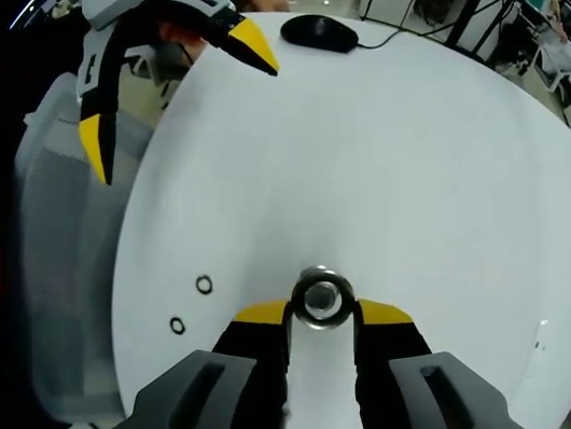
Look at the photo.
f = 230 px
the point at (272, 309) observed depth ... 3.8 inches
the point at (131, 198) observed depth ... 9.0 inches
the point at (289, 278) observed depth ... 7.7 inches
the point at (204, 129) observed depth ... 9.3 inches
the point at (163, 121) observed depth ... 9.7 inches
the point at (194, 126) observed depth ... 9.4 inches
